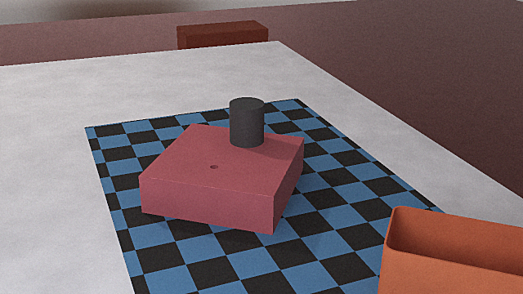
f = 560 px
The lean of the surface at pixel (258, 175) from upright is 90°.
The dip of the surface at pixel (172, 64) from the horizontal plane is 0°.
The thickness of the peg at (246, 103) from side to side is 4.8 centimeters.
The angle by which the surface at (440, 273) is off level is 90°.
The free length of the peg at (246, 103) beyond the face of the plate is 5.6 centimeters.
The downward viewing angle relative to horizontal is 26°.
